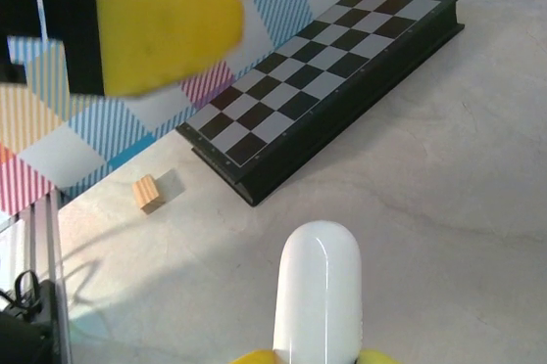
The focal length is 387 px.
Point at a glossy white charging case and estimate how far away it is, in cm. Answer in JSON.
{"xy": [317, 306], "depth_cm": 8.7}
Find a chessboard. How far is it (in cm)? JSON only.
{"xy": [321, 82], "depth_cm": 45.5}
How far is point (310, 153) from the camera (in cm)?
44.1
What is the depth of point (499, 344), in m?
0.265
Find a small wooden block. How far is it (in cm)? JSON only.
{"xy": [148, 193], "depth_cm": 49.9}
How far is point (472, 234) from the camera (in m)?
0.320
